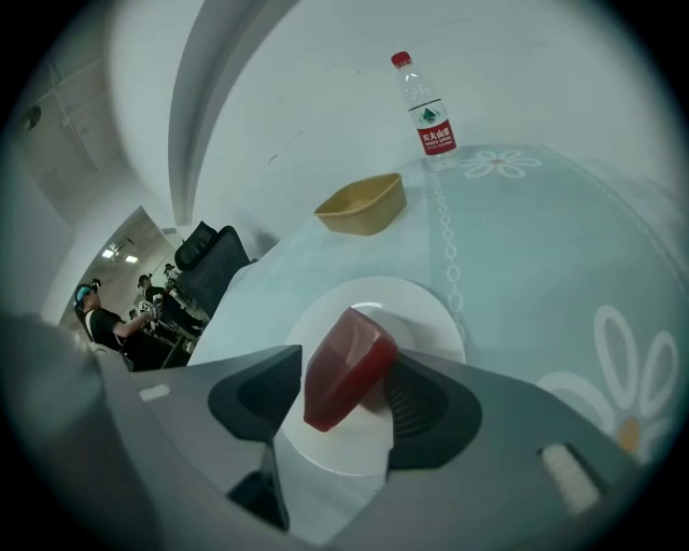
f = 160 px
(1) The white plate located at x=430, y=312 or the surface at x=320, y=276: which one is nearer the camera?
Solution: white plate located at x=430, y=312
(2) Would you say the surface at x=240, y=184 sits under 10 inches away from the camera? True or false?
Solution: false
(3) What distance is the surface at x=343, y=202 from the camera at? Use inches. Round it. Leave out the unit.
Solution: 14
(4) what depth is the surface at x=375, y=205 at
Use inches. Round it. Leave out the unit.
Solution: 8
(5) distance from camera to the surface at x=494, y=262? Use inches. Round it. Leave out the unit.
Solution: 4
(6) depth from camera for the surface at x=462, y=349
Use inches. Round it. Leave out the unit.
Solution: 3
